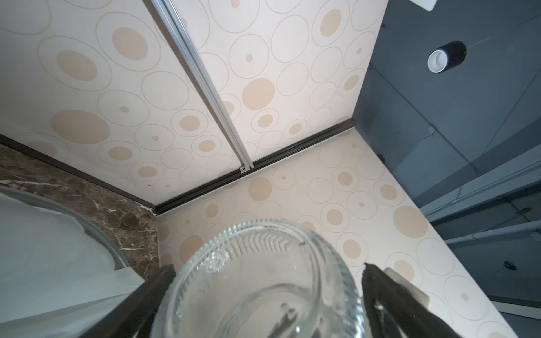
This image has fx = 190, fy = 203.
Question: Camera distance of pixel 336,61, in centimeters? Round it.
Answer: about 59 cm

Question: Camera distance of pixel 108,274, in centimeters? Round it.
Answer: about 21 cm

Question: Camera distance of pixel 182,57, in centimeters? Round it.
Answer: about 42 cm

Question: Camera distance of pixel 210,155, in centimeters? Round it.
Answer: about 72 cm

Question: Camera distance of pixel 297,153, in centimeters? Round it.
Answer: about 87 cm

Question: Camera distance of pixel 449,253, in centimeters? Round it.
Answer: about 61 cm

